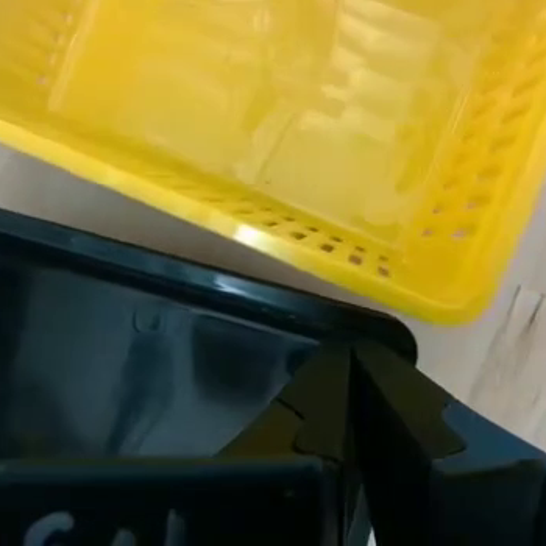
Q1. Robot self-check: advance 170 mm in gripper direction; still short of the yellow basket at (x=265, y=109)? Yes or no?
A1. No

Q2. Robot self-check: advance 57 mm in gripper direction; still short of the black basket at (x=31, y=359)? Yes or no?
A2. Yes

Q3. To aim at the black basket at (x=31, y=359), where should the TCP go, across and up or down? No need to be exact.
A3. 117 mm left, 47 mm down

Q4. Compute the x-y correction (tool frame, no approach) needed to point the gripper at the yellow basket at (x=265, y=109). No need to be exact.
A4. 24 mm left, 47 mm up

